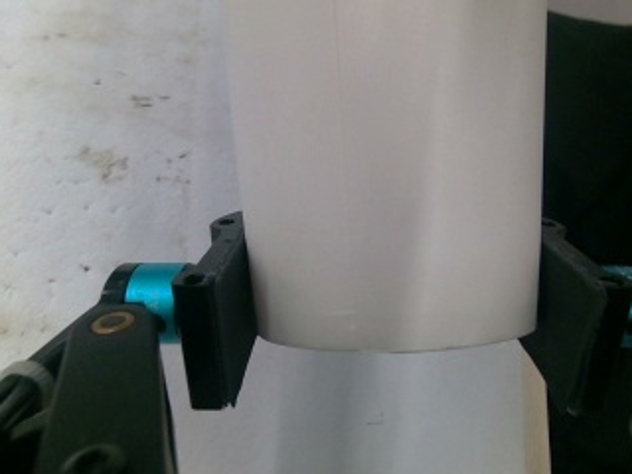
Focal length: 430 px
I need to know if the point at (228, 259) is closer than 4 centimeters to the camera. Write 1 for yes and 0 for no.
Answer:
0
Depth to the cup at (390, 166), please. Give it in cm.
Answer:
7 centimeters.
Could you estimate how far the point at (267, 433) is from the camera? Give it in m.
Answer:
0.17 meters.
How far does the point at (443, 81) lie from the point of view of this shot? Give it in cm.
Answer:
7 centimeters.
